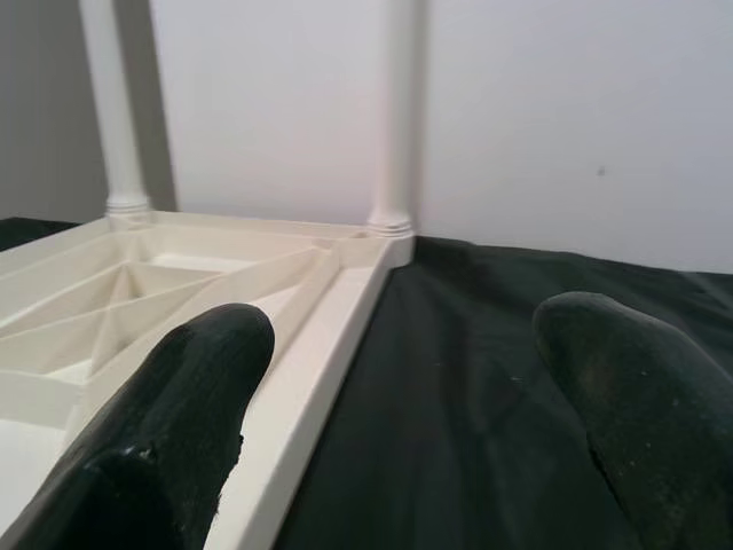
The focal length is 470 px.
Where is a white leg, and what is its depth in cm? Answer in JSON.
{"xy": [128, 205], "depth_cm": 56.6}
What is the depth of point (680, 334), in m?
0.073
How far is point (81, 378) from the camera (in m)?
0.288
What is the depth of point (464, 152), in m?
0.523
